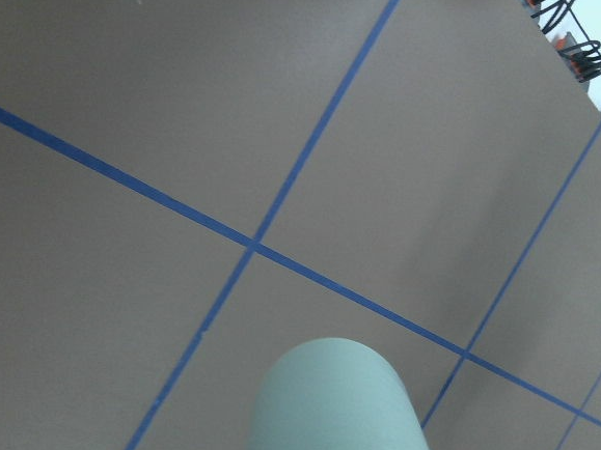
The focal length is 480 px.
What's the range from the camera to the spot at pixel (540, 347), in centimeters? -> 78 centimeters.
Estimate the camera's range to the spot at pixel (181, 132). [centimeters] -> 43 centimeters.
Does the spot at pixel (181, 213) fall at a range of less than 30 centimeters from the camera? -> No.
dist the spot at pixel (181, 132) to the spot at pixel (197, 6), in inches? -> 4 inches.
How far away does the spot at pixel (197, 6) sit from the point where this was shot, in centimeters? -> 41 centimeters.
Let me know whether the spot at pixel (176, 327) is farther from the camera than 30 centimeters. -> Yes.
